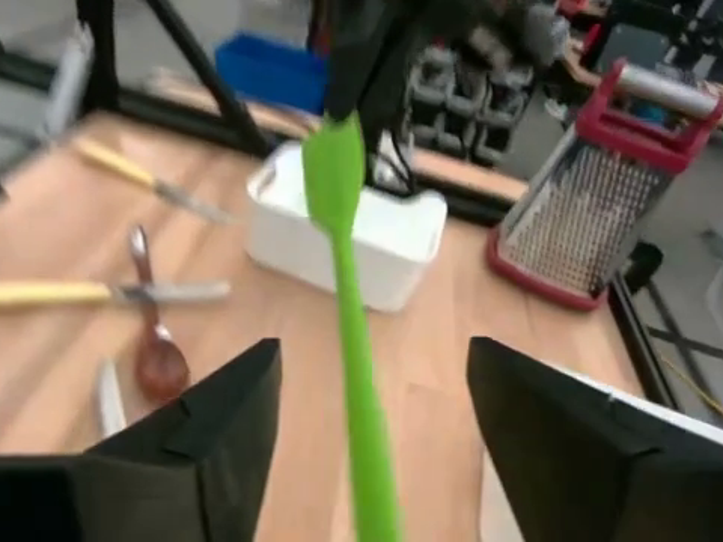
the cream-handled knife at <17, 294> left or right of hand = Left.
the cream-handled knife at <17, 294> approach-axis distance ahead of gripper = 28.2 cm.
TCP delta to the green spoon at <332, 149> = Left by 0.8 cm; up by 3.3 cm; forward by 11.7 cm.
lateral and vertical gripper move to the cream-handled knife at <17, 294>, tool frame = Left by 27.2 cm; down by 10.3 cm.
